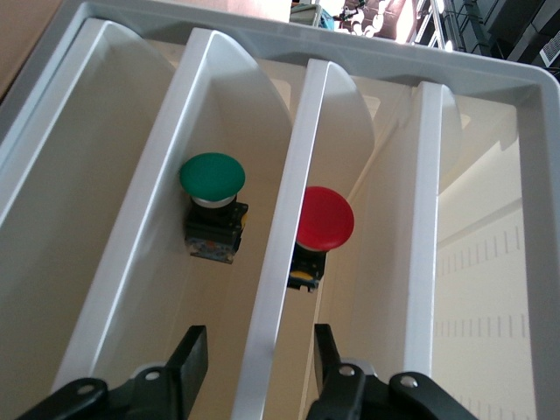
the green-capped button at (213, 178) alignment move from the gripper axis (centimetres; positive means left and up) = 3, 8
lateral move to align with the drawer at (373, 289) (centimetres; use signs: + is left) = -6
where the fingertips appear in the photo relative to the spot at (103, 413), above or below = above
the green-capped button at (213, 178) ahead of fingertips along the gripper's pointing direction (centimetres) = 4
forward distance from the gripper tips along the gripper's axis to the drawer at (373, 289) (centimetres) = 4
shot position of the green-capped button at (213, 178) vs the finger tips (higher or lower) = higher
